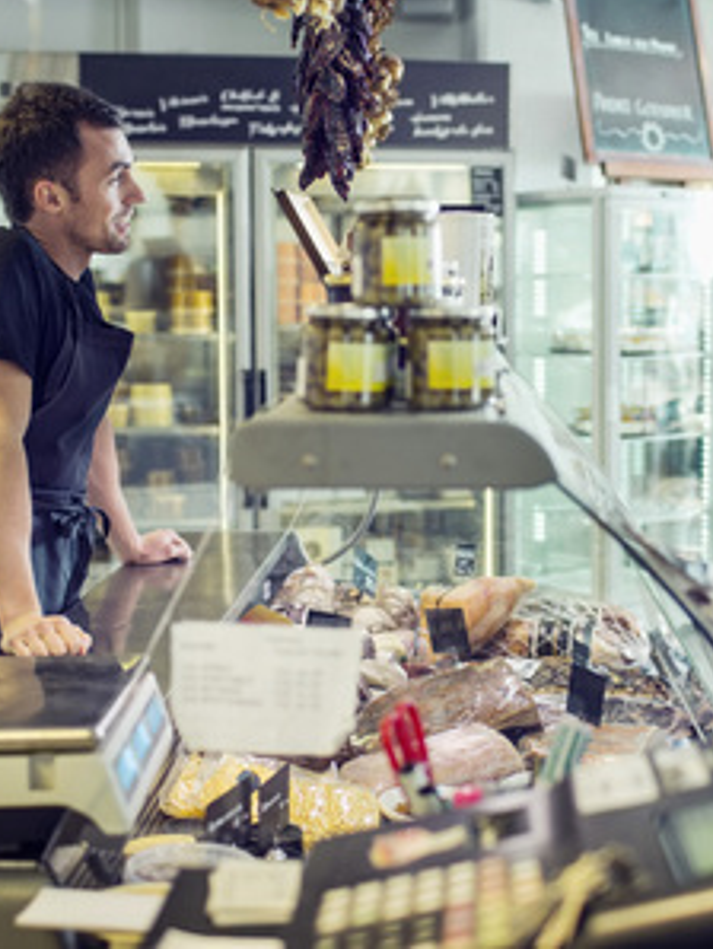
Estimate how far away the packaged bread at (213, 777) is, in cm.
197.8
